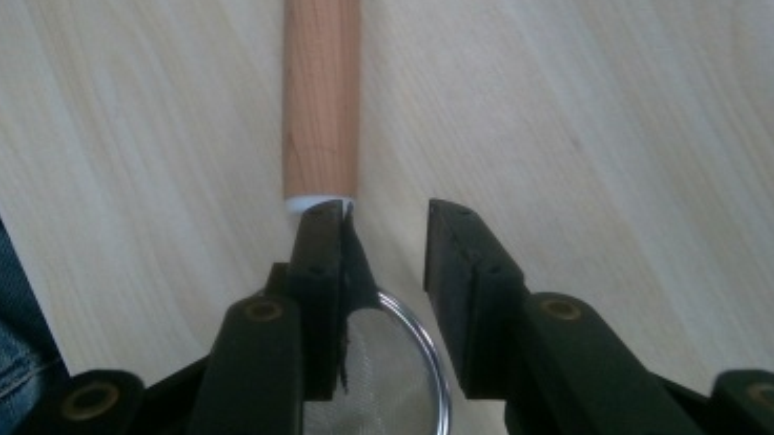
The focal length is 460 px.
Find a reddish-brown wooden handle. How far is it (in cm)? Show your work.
Location: (320, 83)
Opposite edges: (284, 80), (358, 80)
Size in the image = 358 - 284 = 74 px
Actual size: about 2.3 cm
Depth = focal length * actual size / size in the image = 460 * 2.3 / 74 = 14.3 cm
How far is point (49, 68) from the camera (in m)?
0.161
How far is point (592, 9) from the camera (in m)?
0.136
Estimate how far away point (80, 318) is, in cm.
16.3
